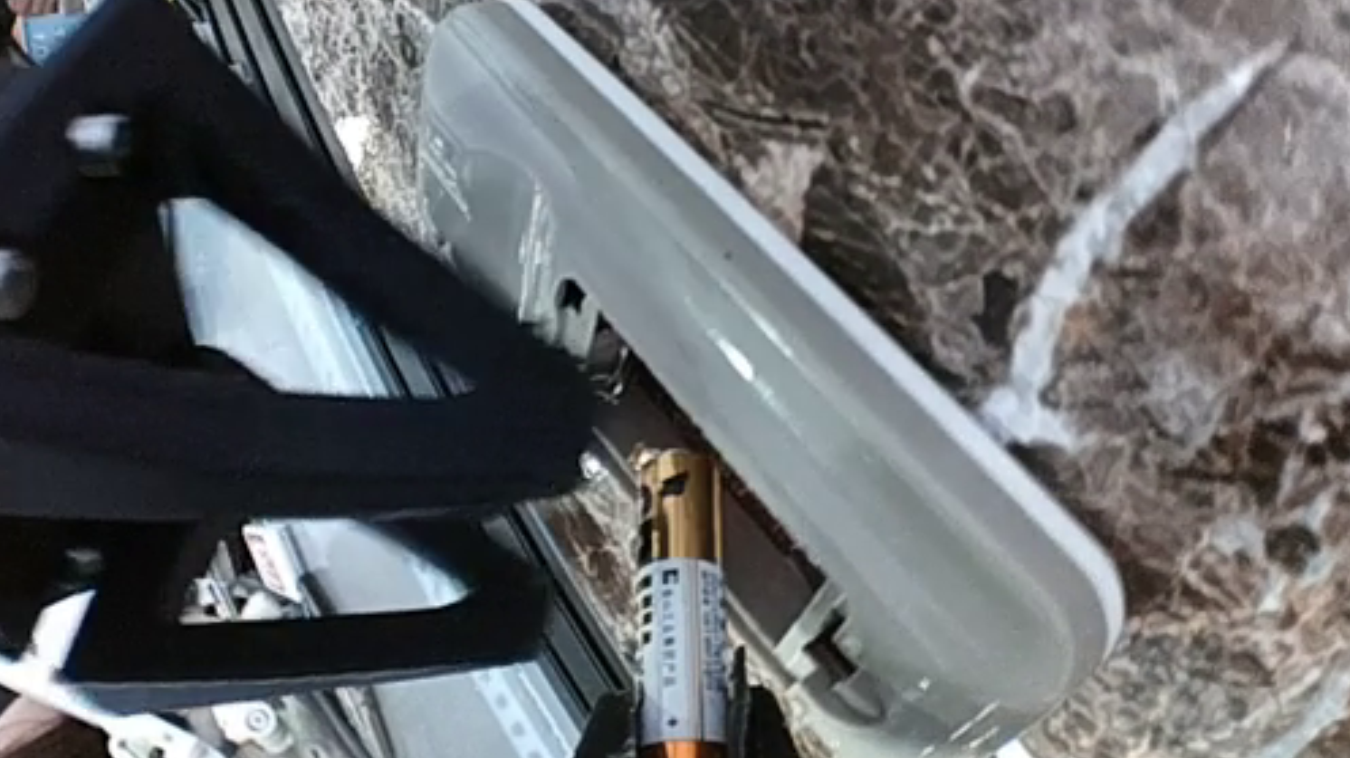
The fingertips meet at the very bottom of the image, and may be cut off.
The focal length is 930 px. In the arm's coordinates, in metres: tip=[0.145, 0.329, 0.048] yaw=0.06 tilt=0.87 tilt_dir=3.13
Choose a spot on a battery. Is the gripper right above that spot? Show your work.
Battery: pixel (680, 585)
Where the gripper would land: (684, 726)
Offset right in the picture ≈ -0.008 m
Offset up in the picture ≈ 0.012 m
Picture right, in the arm's axes = (cos(yaw), sin(yaw)) = (cos(0.06), sin(0.06)) = (0.998, 0.060)
Picture up, in the arm's axes = (-sin(yaw), cos(yaw)) = (-0.060, 0.998)
Move = offset right · picture right + offset up · picture up = -0.008 · (0.998, 0.060) + 0.012 · (-0.060, 0.998) = (-0.009, 0.011) m
Target = tip + move = (0.145, 0.329) + (-0.009, 0.011) = (0.136, 0.340) m
Length of the move = √((-0.009)² + 0.011²) = 0.014 m
Lined up (within 0.02 m)? 0.014 < 0.02, so yes
